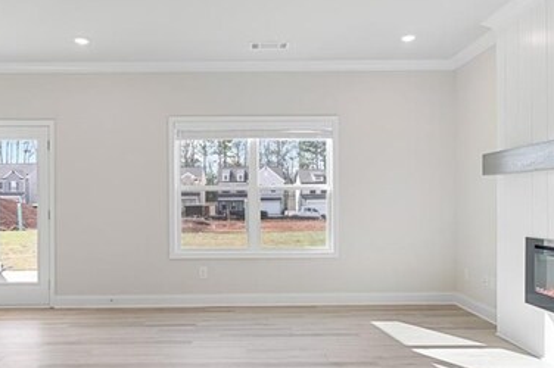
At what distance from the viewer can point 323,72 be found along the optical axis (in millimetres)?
5826

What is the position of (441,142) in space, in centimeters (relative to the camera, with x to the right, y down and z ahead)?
(182, -46, 587)

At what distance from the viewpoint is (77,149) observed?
562 cm

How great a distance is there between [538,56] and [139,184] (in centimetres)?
397

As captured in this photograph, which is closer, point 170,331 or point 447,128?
point 170,331

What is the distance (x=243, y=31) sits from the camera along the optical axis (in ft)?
15.2

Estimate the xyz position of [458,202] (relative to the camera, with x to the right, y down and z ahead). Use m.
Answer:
(2.00, 0.21, 5.79)

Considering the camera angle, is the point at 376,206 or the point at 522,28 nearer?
the point at 522,28

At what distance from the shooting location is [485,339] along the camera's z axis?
14.4ft

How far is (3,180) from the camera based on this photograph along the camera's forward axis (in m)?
5.64

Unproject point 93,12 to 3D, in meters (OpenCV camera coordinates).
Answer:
(-1.46, -1.36, 4.08)

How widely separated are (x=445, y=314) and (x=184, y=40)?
3740mm

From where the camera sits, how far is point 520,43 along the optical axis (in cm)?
418

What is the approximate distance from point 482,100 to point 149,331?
3895mm

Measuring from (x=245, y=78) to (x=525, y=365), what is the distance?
3841 mm

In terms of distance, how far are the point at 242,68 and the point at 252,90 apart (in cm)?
26

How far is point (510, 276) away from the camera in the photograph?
4325 millimetres

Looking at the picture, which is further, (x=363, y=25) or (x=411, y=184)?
(x=411, y=184)

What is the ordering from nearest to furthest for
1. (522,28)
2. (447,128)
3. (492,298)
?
(522,28), (492,298), (447,128)

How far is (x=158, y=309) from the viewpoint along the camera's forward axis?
548cm

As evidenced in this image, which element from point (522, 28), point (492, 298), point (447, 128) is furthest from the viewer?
point (447, 128)

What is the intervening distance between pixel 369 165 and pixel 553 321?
258cm

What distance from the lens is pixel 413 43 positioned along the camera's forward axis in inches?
203
